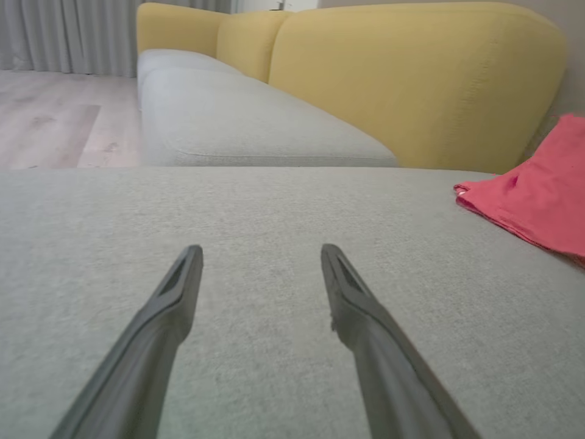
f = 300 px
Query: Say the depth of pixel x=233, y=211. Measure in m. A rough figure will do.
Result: 0.26 meters or so.
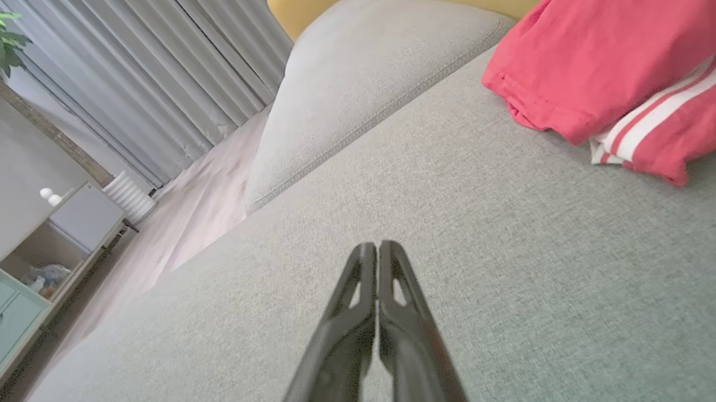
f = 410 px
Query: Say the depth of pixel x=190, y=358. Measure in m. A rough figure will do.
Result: 0.31 meters or so.
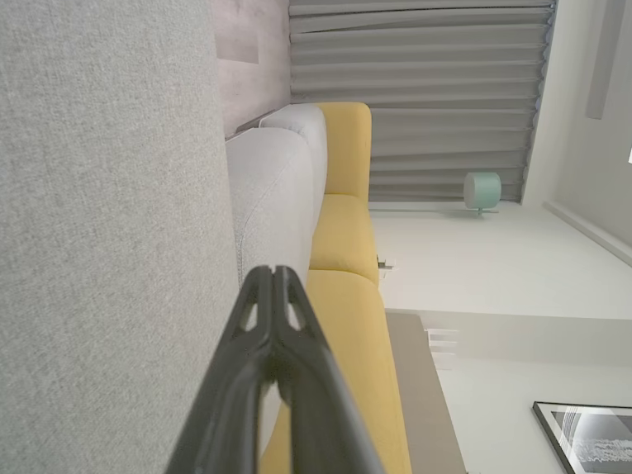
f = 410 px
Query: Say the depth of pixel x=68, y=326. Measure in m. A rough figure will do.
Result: 0.17 meters or so.
